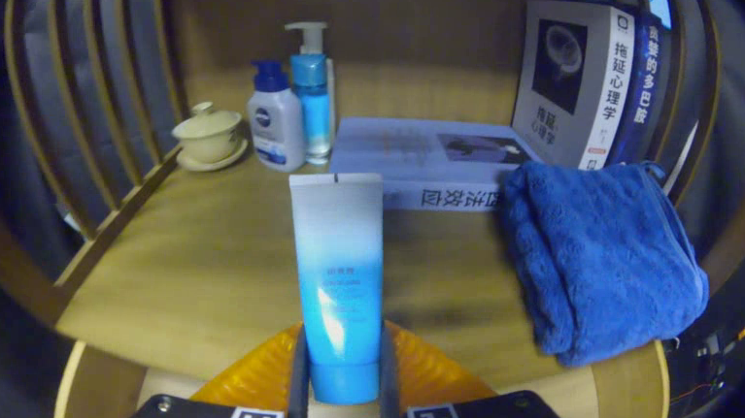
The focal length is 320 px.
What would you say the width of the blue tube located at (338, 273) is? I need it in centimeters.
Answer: ~3.2 centimeters
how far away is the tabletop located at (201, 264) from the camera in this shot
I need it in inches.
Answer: ~9.3 inches
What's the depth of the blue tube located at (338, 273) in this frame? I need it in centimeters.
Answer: ~11.8 centimeters
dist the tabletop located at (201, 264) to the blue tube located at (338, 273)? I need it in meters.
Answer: ~0.166 meters
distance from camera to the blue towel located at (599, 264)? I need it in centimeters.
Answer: ~14.6 centimeters
